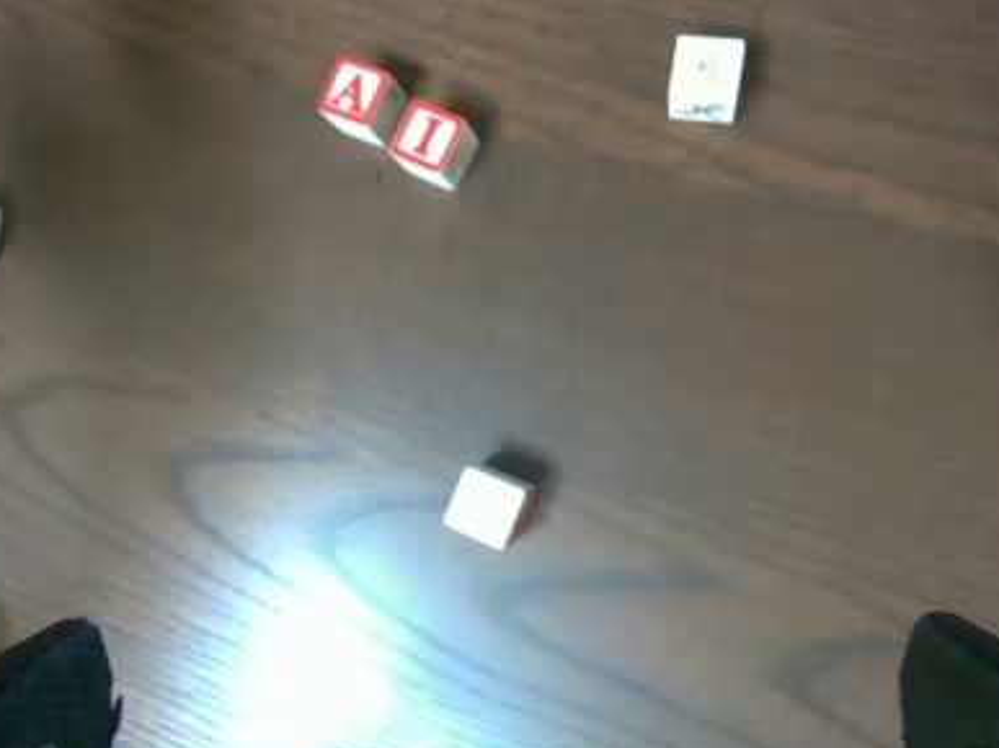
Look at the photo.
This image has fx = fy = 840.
**Left/right offset of the cube at pixel (357, 94) with respect to the end effector?**
Left 0.07 meters

**gripper pushed 0.26 meters where it points... still short of the cube at pixel (357, 94)? Answer yes or no.**
Yes

